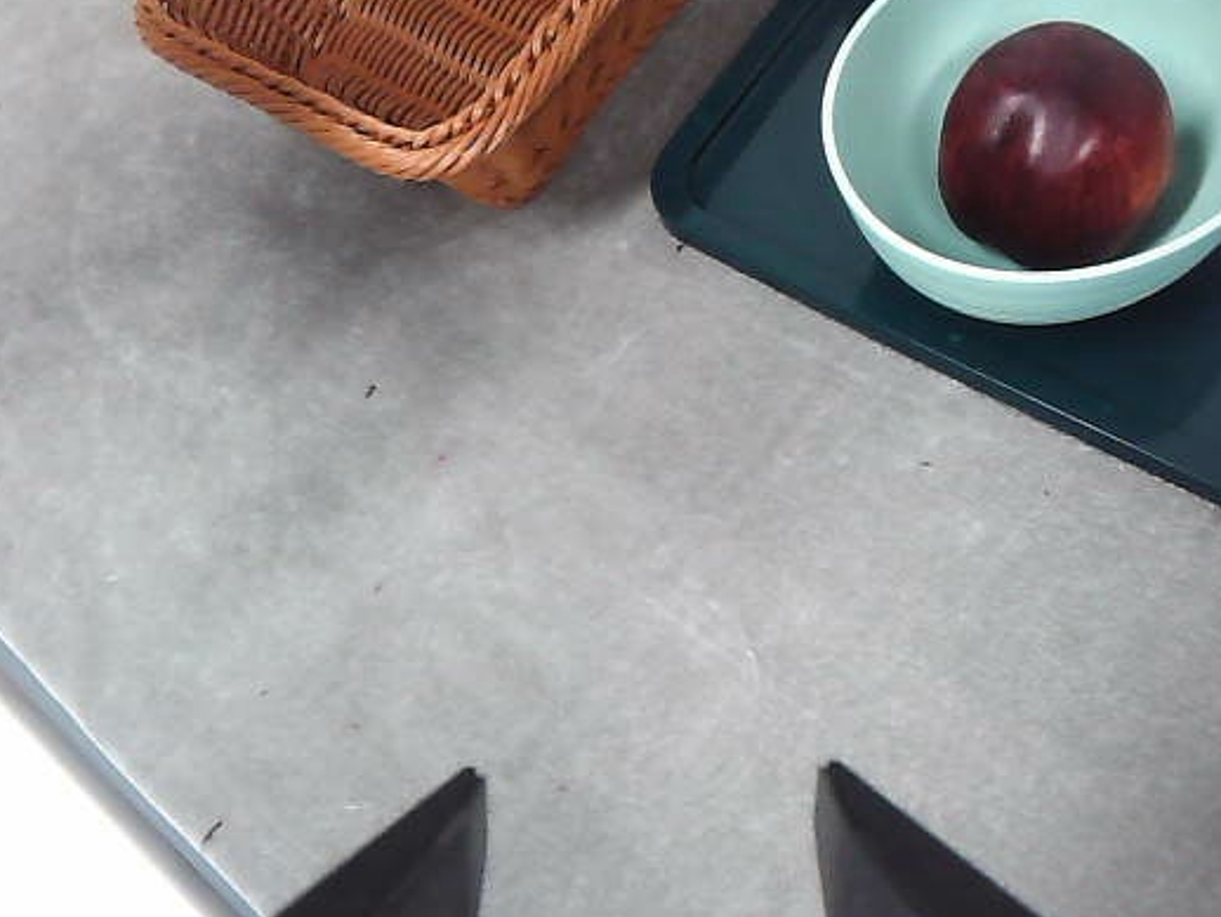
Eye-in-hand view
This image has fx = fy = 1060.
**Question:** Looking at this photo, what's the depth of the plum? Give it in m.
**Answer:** 0.277 meters.

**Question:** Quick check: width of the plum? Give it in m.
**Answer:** 0.063 meters.

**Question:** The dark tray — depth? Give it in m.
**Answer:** 0.296 meters.

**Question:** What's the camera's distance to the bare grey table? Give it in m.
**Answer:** 0.331 meters.

